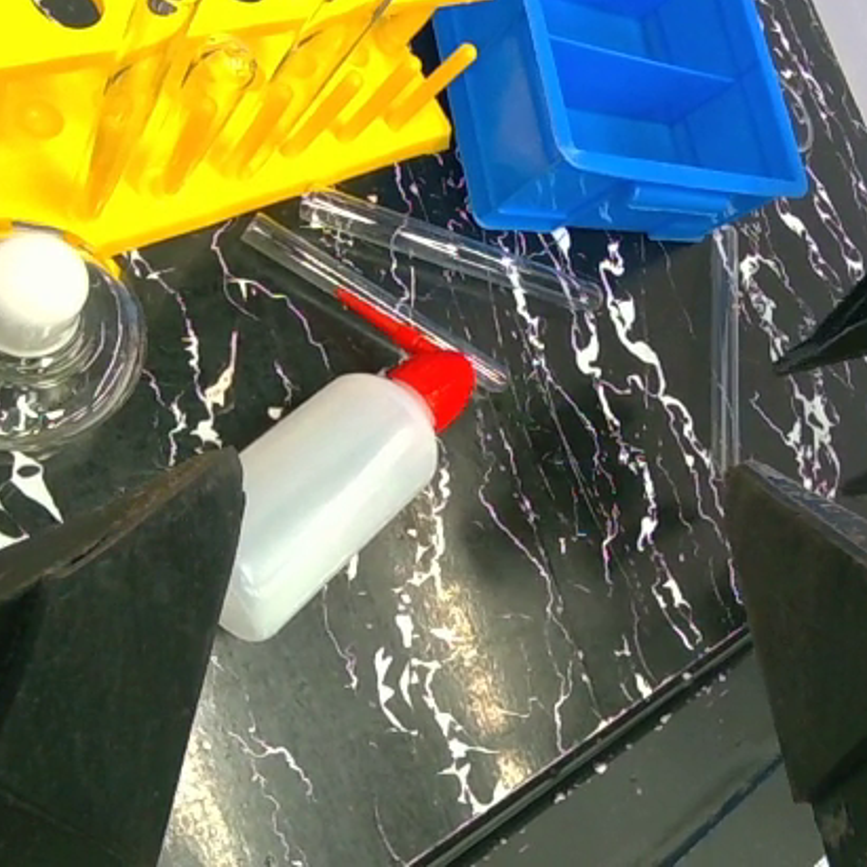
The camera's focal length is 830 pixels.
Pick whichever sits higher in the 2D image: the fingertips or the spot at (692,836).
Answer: The fingertips
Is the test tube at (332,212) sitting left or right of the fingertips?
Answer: Left
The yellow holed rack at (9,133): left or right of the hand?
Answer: Left
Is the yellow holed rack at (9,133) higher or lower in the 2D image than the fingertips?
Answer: Higher
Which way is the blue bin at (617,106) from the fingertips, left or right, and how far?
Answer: Right 76 millimetres
